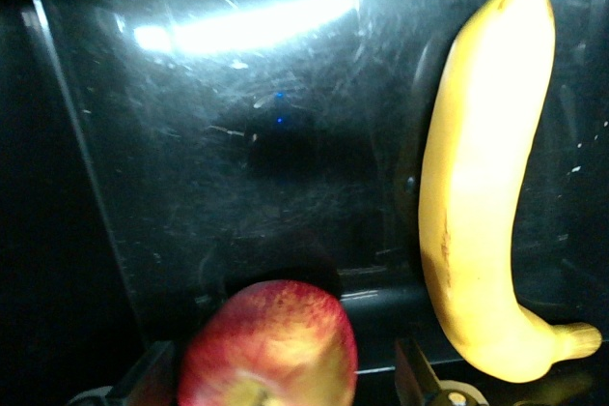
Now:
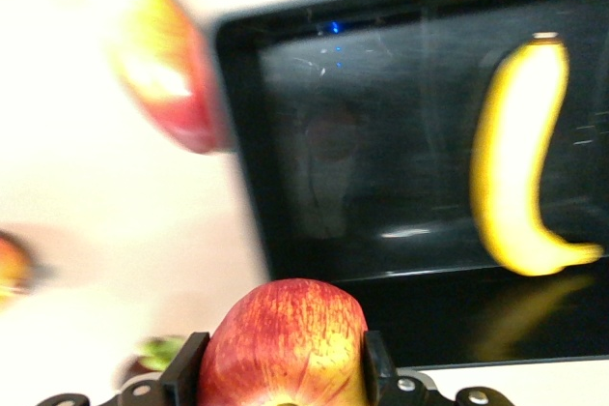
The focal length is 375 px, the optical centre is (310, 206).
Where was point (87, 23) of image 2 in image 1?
out of view
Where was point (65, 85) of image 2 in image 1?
out of view
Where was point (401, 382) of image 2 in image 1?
on the gripper
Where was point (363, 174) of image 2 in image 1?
[244, 222]
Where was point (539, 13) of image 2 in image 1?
out of view
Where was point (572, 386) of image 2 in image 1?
out of view
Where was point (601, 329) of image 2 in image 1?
out of view
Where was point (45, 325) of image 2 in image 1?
out of view
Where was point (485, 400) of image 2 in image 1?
on the gripper
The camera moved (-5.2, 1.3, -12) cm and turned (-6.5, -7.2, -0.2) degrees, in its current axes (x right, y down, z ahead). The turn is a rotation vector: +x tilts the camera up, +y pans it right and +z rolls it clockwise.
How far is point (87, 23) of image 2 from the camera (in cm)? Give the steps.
Same point in image 1: out of view, so can't triangulate
Depth by eye ≈ 26.8 cm
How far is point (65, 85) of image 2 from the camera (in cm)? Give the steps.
Same point in image 1: out of view, so can't triangulate
Depth by eye ≈ 29.0 cm
